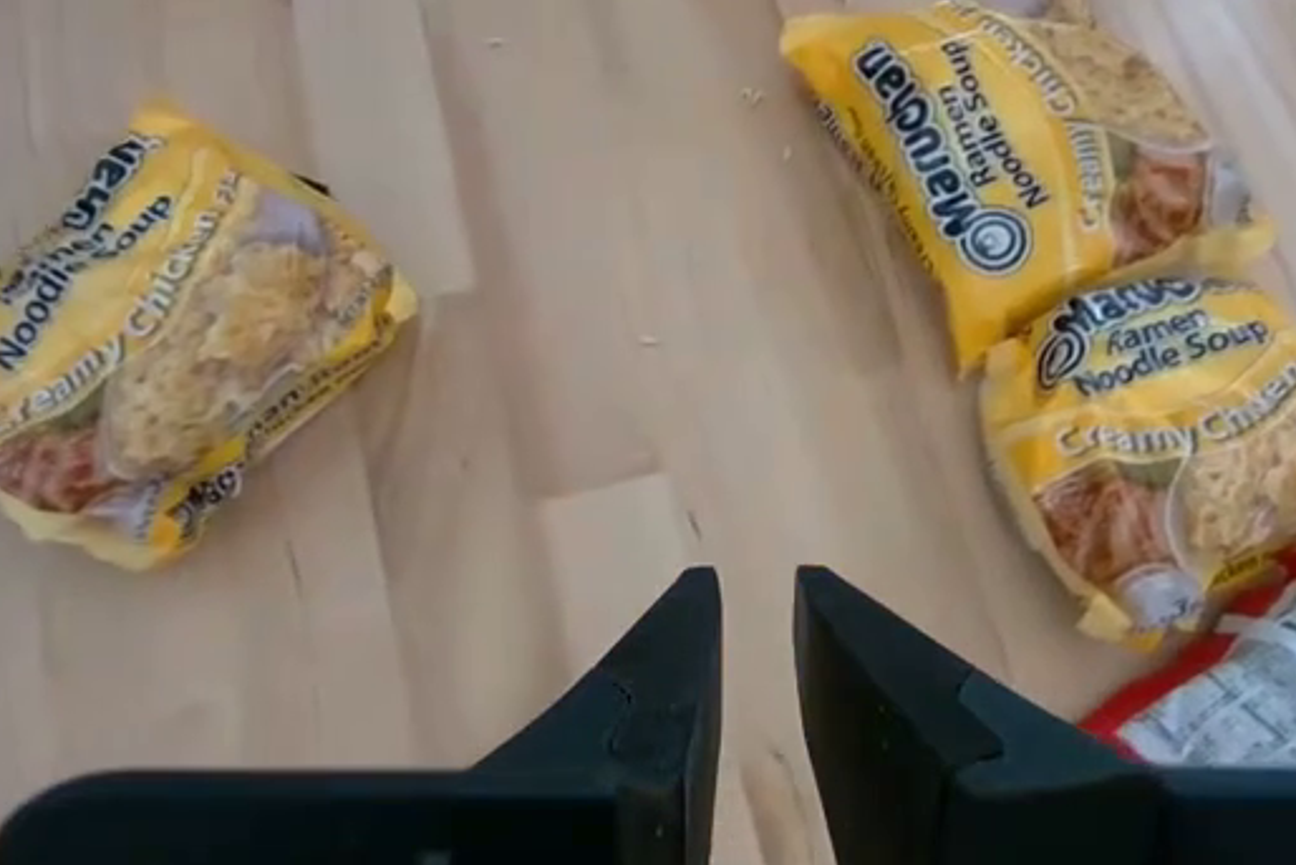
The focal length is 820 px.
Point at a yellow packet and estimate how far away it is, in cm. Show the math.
Location: (144, 326)
Edge pixels: (45, 230), (265, 452)
Apparent size = √((265 - 45)² + (452 - 230)²) = 313 px
Physical size ≈ 9.4 cm
Depth = focal length × physical size / apparent size = 820 × 9.4 / 313 = 24.6 cm
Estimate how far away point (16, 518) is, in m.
0.23
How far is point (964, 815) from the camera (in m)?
0.06
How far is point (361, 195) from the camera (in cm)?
28.9
